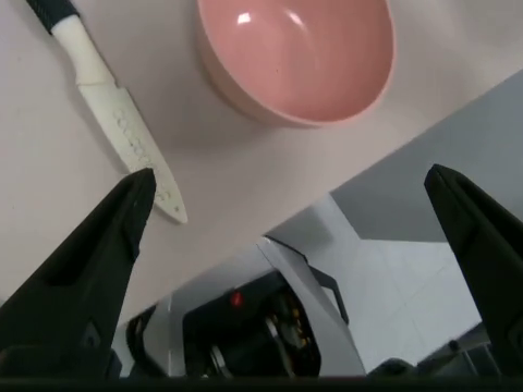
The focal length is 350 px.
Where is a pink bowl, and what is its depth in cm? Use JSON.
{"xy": [295, 49], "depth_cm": 29.2}
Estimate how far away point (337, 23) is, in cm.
27.9
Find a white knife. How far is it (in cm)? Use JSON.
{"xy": [117, 120], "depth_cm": 23.9}
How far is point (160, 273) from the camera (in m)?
0.242
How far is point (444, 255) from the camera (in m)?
1.412
